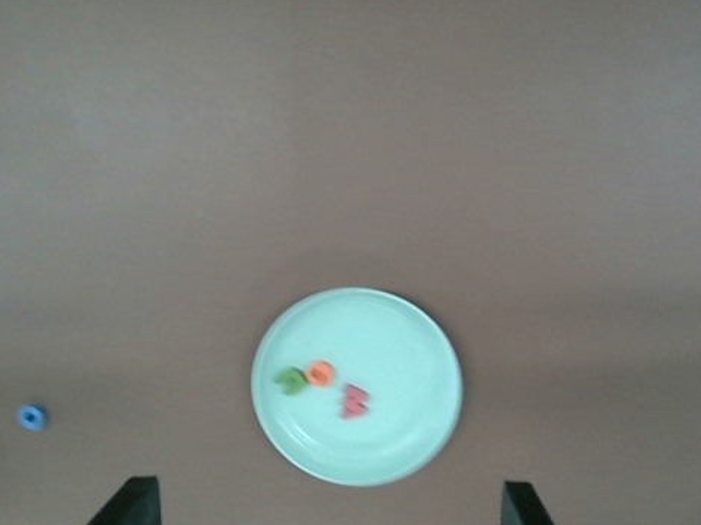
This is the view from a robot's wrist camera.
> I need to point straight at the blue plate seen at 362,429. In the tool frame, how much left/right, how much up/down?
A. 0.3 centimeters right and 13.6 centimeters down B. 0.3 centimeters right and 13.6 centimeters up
A. 0.3 centimeters right and 13.6 centimeters down
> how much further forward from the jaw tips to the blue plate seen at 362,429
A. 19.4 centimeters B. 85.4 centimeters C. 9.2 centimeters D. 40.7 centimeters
D. 40.7 centimeters
